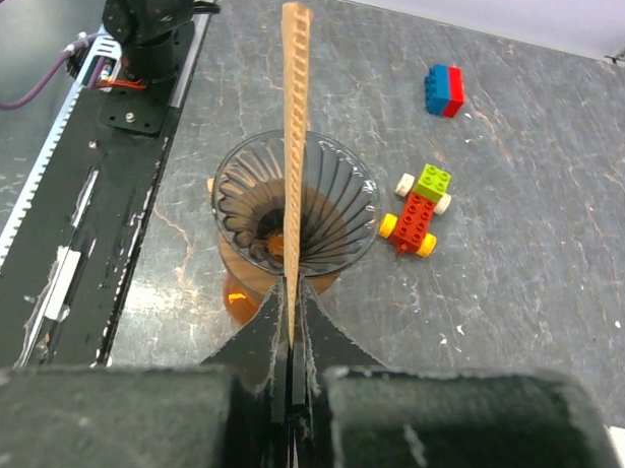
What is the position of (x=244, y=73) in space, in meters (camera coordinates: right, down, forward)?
(-0.091, -0.214, 0.583)

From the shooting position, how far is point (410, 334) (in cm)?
46.7

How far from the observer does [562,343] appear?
0.499 metres

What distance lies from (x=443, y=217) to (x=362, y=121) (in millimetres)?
166

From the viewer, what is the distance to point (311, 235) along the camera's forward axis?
0.336 m

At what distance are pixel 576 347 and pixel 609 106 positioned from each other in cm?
41.8

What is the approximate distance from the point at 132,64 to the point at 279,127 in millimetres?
187

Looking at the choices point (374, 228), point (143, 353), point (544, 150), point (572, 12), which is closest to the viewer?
point (374, 228)

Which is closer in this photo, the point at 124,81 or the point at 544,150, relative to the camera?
the point at 124,81

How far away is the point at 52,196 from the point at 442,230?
1.440 feet

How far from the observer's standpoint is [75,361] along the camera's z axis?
38.9 cm

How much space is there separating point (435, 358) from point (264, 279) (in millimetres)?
256

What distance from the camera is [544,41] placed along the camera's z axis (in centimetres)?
78.5

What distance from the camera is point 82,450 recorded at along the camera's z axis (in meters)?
0.029

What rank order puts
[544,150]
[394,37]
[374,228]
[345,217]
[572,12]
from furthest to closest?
1. [572,12]
2. [394,37]
3. [544,150]
4. [345,217]
5. [374,228]

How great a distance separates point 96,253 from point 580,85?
2.439ft

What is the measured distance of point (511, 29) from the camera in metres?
0.776

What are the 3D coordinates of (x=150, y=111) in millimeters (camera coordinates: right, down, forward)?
(-192, -146, 514)

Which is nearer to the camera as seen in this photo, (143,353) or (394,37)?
(143,353)

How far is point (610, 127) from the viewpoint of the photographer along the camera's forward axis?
26.65 inches

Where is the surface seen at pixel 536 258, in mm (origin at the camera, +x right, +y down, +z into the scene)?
(272, 30, 543)

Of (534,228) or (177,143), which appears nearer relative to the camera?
(177,143)

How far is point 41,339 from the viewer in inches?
15.37
